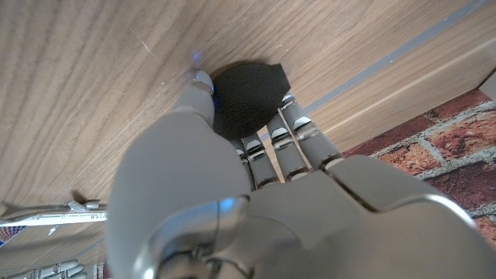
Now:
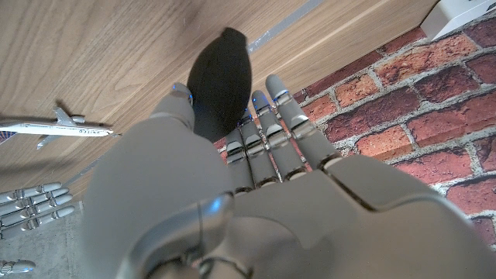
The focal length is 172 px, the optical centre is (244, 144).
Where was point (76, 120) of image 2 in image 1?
[90, 206]
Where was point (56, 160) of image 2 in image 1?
[72, 235]
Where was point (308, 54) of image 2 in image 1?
[341, 127]
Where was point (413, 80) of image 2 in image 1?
[491, 155]
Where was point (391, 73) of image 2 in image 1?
[453, 143]
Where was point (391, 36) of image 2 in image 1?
[442, 101]
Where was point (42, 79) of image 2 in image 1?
[57, 176]
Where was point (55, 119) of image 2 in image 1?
[69, 207]
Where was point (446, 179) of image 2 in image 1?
out of view
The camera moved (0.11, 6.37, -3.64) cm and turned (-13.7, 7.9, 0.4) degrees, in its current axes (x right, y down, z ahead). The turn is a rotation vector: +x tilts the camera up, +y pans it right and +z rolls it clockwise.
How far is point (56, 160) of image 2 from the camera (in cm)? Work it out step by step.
Same point in image 1: (72, 235)
Lens distortion: small, but non-square pixels can throw off triangulation
Depth by eye ~ 38.9 cm
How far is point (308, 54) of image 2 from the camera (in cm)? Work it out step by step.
Same point in image 1: (341, 127)
Lens distortion: small, but non-square pixels can throw off triangulation
Depth by eye ~ 35.4 cm
